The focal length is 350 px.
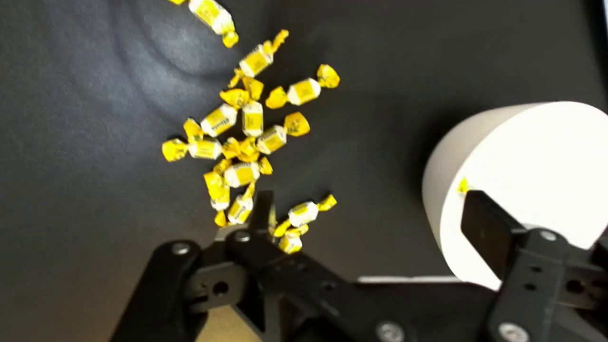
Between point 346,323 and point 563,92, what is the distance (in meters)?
0.365

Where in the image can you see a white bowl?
(439, 176)

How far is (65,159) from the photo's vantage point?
0.255m

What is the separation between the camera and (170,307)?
0.084 metres

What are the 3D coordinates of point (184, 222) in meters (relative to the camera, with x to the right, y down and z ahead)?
(-0.103, 0.042, 0.295)

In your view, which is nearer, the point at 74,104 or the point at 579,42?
the point at 74,104

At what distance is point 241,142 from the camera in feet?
0.895

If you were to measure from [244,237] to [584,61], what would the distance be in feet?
1.209

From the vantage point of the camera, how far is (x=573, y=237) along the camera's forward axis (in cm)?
30.3

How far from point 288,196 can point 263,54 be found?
122 millimetres

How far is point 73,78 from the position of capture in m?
0.236

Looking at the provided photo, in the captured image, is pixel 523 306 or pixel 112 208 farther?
pixel 112 208

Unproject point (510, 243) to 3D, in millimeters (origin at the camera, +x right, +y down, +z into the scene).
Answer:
(73, 26, 125)

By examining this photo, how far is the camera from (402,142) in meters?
0.312

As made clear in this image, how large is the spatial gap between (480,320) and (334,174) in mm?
231

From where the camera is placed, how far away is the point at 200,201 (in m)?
0.291

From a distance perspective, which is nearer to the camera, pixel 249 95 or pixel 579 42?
pixel 249 95

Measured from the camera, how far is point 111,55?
236 mm
